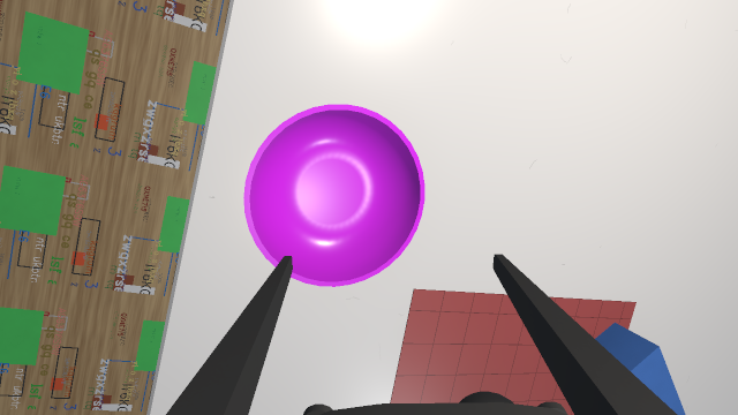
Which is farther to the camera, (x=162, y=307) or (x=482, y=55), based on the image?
(x=162, y=307)

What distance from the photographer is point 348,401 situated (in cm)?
29.4

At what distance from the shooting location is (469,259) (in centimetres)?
30.1

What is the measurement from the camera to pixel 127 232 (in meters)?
0.79

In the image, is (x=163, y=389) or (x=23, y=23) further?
(x=23, y=23)

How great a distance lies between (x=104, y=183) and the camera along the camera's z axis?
76.3cm

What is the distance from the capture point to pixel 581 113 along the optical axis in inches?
11.99

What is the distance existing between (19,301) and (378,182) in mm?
833

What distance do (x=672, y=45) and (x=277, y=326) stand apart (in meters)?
0.35

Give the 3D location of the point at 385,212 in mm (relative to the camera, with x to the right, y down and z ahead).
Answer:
(10, 3, 263)

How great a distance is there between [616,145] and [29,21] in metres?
0.86

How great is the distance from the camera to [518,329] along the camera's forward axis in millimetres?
327

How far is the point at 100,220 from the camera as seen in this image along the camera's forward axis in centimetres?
77.3

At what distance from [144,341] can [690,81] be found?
0.95 m

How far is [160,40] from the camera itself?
2.441 feet

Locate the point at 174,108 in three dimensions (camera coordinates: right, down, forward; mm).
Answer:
(-359, -182, 773)

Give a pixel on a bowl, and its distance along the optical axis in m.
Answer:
(334, 194), 0.256 m

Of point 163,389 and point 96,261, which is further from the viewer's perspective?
point 96,261
